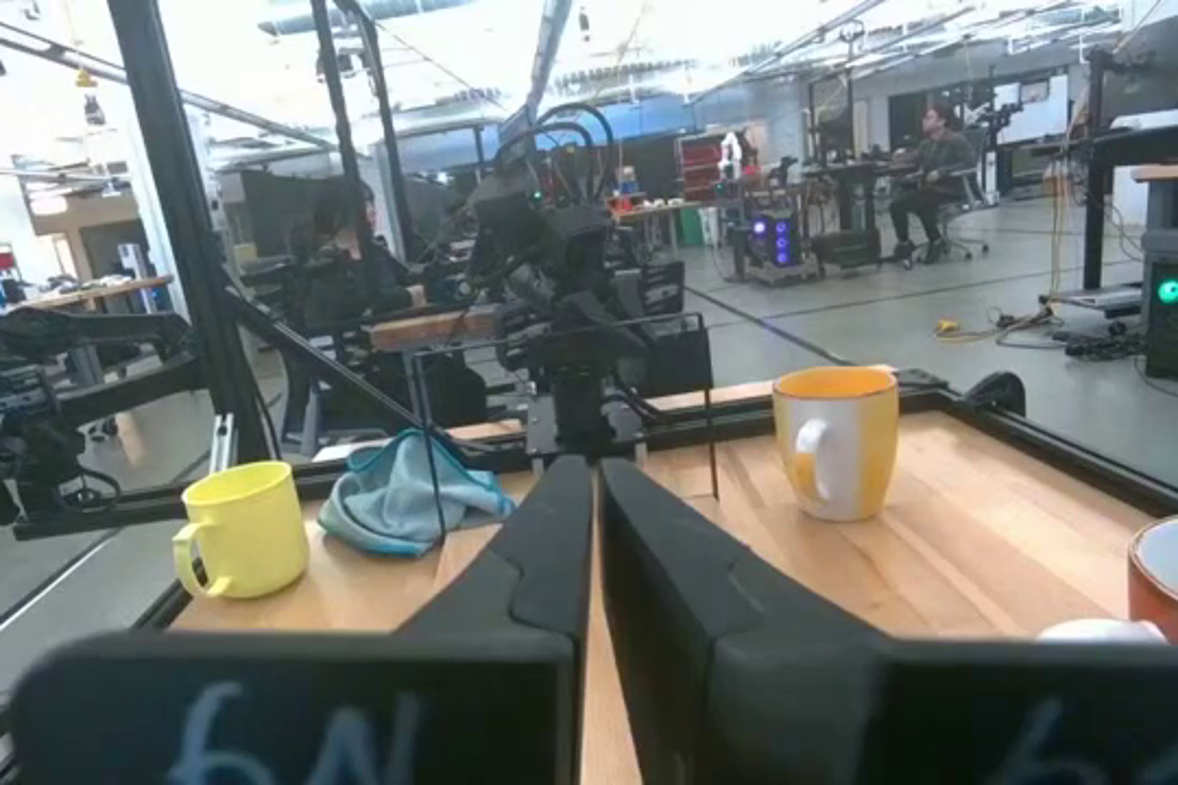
[request] Could the gripper sweep through the whole left half of the photo and hit the cup?
(A) yes (B) no
[reply] (B) no
[request] Adding atmospheric haze in post, where far objects fade toward gray, which of the cup or the red mug would fade more toward gray?
(A) the red mug (B) the cup
[reply] (B) the cup
[request] For someone facing the lens head-on, which arm, left or right, could reach the red mug without crossing their body?
(A) left (B) right
[reply] (A) left
[request] If this photo were mirrored left to right, would the red mug end up on the right half?
(A) yes (B) no
[reply] (B) no
